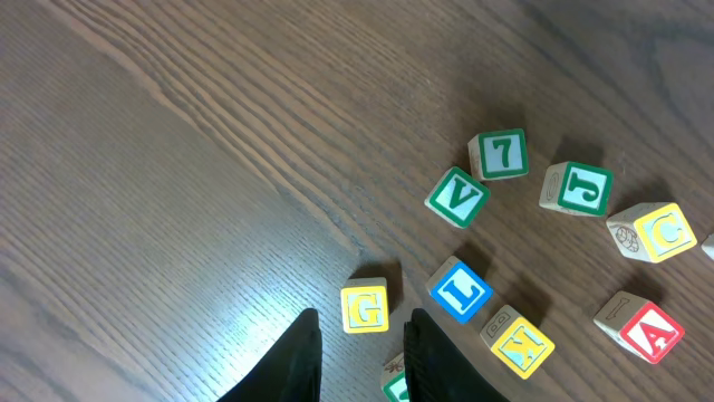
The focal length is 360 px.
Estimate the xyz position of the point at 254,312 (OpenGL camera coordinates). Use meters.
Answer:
(-0.080, -0.084, -0.277)

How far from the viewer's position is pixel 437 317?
0.266 metres

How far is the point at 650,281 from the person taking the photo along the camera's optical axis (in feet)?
0.833

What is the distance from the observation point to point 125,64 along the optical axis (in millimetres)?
290

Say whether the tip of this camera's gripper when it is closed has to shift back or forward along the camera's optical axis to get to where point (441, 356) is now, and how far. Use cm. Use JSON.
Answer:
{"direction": "back", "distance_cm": 2.8}

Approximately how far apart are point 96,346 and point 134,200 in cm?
12.1

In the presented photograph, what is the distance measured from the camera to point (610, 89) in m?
0.259

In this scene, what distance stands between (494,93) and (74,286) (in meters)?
0.362

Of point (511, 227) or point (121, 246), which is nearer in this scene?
point (511, 227)

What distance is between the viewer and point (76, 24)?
29.4 cm

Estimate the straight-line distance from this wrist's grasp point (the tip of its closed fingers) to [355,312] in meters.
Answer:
0.150

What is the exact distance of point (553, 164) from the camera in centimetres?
26.1

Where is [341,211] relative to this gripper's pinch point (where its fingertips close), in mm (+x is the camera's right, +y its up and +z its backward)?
(-12, 26, -178)

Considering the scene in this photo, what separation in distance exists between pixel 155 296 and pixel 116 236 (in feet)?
0.190

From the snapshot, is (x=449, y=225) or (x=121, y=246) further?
(x=121, y=246)

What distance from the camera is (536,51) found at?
264mm

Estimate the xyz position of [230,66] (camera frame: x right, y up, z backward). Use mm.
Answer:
(-101, 106, -282)

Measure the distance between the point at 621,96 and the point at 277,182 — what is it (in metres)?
0.260

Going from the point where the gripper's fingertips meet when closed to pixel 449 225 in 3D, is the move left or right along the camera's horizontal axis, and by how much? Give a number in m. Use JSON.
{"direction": "right", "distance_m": 0.067}

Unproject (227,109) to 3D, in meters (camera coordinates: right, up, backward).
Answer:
(-0.103, 0.071, -0.282)

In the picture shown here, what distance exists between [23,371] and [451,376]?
38.3cm

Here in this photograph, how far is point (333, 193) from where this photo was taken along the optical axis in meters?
0.274

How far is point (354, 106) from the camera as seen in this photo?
0.274m

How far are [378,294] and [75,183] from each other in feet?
0.853

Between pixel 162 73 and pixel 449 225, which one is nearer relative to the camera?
pixel 449 225
